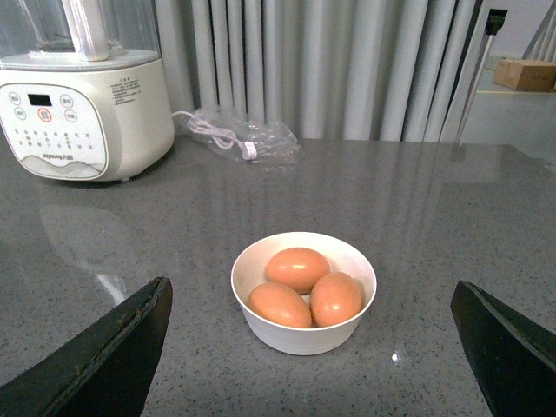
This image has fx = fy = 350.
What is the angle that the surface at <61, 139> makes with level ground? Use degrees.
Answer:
89°
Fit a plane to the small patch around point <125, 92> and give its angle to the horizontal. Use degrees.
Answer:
88°
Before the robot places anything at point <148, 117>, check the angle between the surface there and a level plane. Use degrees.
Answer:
88°
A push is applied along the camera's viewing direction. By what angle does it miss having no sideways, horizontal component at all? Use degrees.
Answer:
60°
